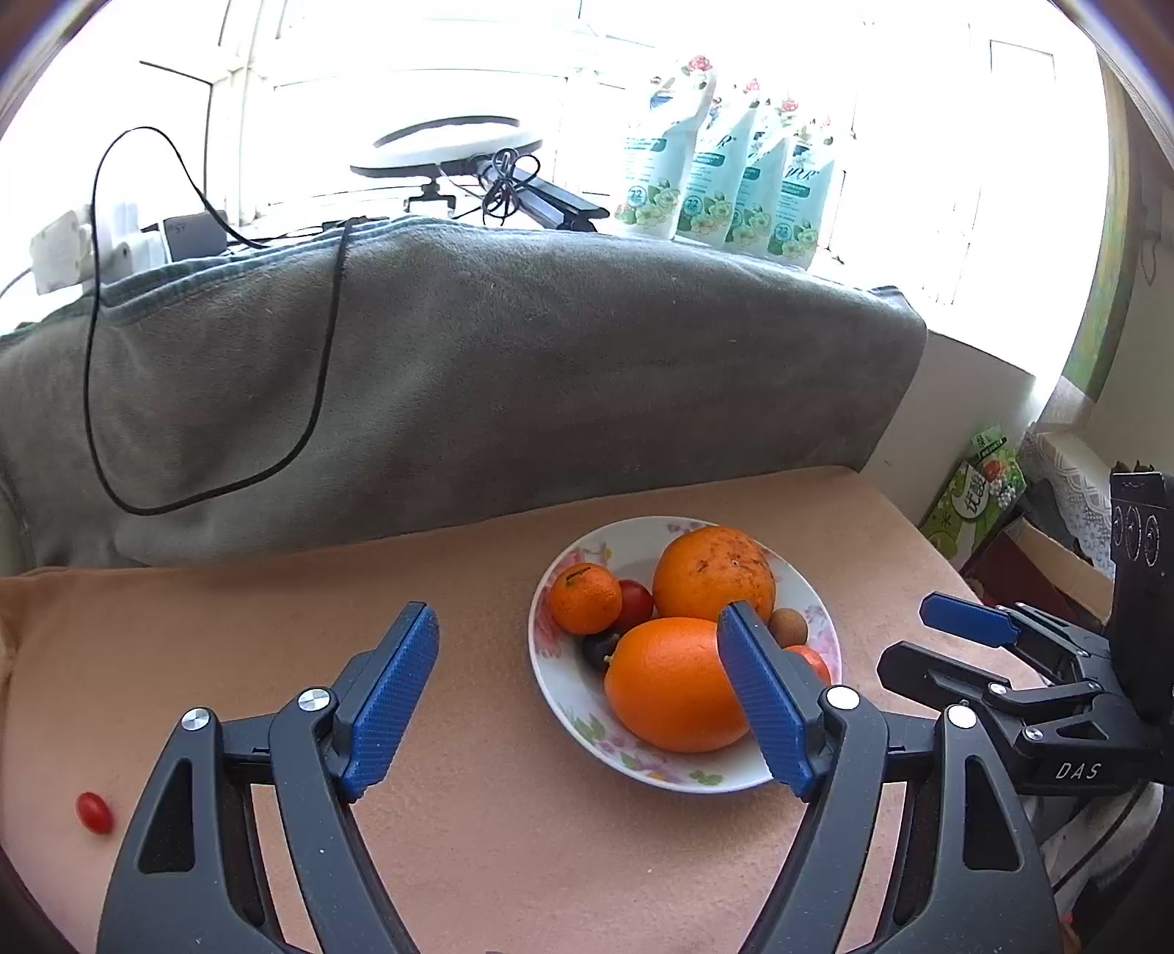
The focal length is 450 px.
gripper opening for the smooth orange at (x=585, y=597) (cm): 3.7
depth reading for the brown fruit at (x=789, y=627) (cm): 22.4
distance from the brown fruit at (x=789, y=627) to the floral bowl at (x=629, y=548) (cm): 11.0
